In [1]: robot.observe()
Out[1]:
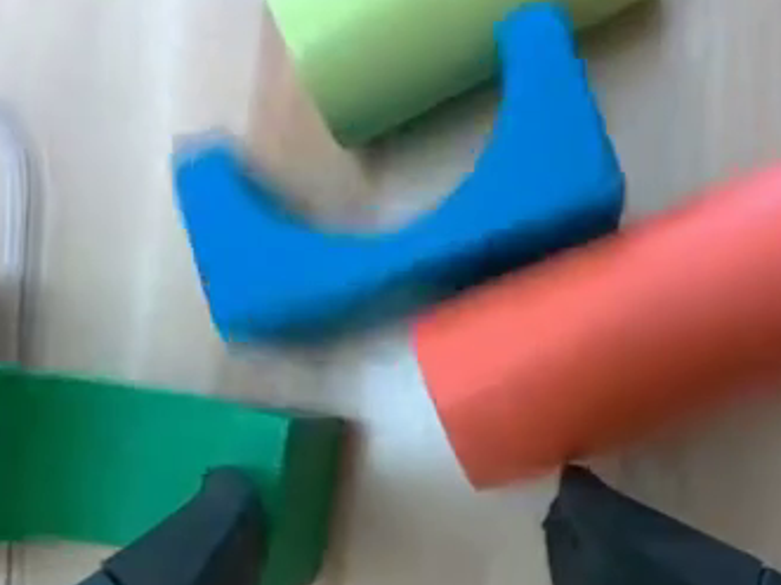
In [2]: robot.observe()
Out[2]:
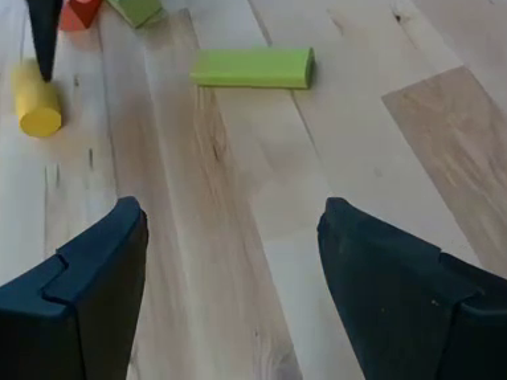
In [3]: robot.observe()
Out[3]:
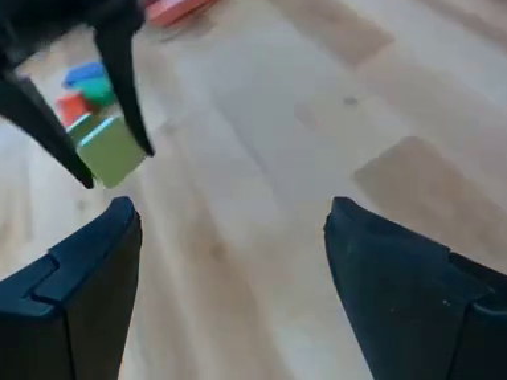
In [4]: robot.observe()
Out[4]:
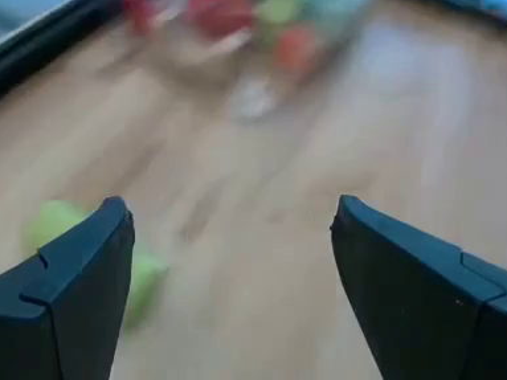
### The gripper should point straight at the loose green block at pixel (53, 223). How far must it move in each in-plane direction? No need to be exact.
8 cm left, 5 cm down

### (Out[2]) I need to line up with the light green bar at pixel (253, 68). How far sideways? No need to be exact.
3 cm right

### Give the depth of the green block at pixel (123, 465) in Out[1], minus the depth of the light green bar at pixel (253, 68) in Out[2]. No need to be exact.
-16 cm

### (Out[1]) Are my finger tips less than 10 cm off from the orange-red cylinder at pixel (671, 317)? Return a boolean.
True

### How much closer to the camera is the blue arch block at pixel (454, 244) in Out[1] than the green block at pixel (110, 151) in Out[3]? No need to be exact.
15 cm

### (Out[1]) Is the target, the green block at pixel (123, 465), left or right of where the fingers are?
Left

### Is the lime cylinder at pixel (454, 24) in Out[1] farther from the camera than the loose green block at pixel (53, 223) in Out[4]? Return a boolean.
False

